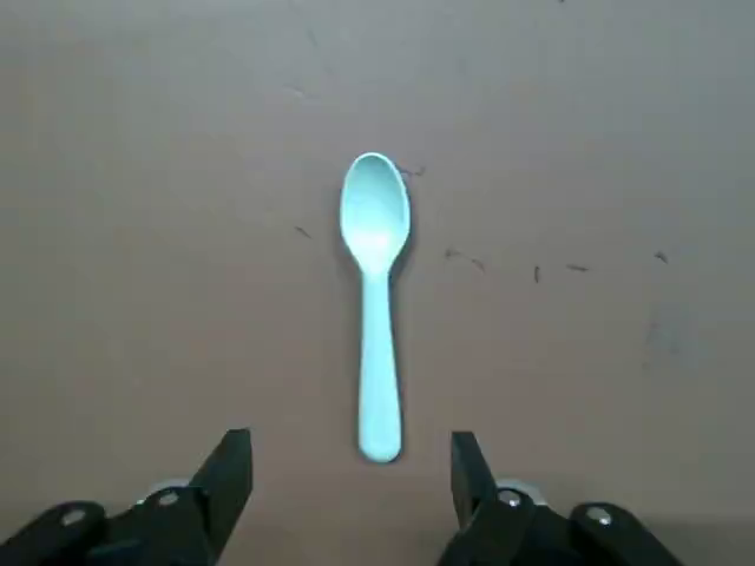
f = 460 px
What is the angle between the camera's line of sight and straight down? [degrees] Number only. 13
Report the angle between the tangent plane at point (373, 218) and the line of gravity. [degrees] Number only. 87
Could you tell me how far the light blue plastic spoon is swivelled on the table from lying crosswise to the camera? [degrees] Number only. 89
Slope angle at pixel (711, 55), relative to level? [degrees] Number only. 0
